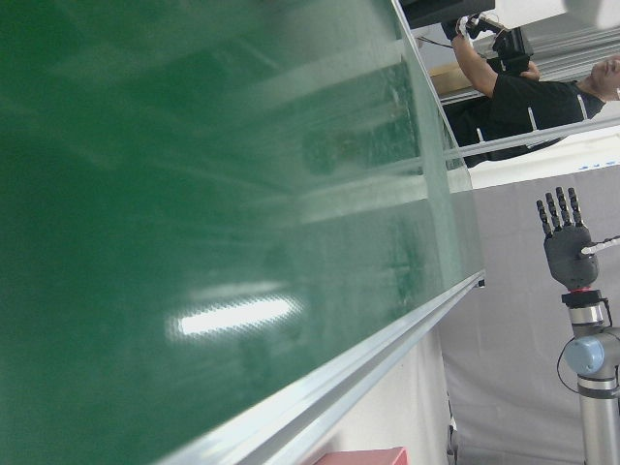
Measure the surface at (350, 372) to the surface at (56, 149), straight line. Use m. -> ~0.119 metres.
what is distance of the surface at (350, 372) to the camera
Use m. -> ~0.153 metres.
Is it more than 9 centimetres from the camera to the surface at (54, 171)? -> No.
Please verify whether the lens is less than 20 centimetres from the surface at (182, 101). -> Yes.
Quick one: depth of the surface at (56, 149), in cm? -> ~6.2 centimetres.
